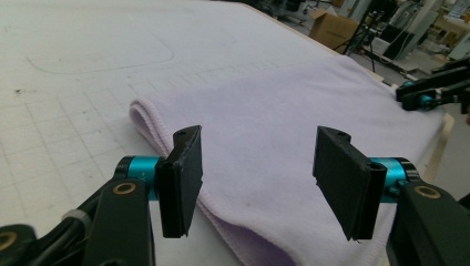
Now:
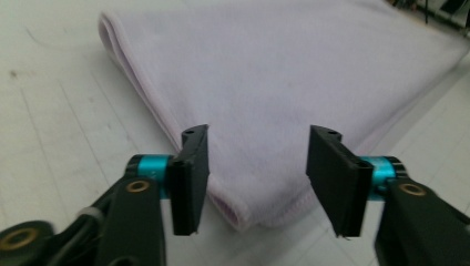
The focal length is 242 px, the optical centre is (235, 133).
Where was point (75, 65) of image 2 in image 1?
[70, 87]
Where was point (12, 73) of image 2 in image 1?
[17, 91]
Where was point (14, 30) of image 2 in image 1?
[17, 59]
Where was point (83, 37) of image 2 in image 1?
[76, 65]
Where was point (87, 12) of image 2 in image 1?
[78, 47]
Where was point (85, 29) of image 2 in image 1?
[77, 59]
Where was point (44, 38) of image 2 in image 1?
[43, 65]
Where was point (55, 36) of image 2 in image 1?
[52, 64]
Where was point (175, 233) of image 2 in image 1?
on the gripper
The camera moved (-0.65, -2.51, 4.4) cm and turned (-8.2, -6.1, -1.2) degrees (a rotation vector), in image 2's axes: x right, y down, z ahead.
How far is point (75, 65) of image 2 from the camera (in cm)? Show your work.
In image 1: (70, 87)
Lens distortion: small
Without the rotation = (70, 87) rotated by (8.2, 6.1, 1.2) degrees = (101, 51)
Shift in x = 101 - 75 = 26 px
Pixels from centre = 101 - 235 = -134 px
Depth = (focal length * move right - pixels from centre * move ahead) / shift = (242 * (-0.65) - (-134) * 4.4) / 26 = (-157.3 - (-589.6)) / 26 = 432.3 / 26 = 16.6 cm
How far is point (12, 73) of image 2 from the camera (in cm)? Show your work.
In image 1: (17, 91)
Lens distortion: small
Without the rotation = (17, 91) rotated by (8.2, 6.1, 1.2) degrees = (54, 55)
Shift in x = 54 - 12 = 42 px
Pixels from centre = 54 - 235 = -181 px
Depth = (focal length * move right - pixels from centre * move ahead) / shift = (242 * (-0.65) - (-181) * 4.4) / 42 = (-157.3 - (-796.4)) / 42 = 639.1 / 42 = 15.2 cm
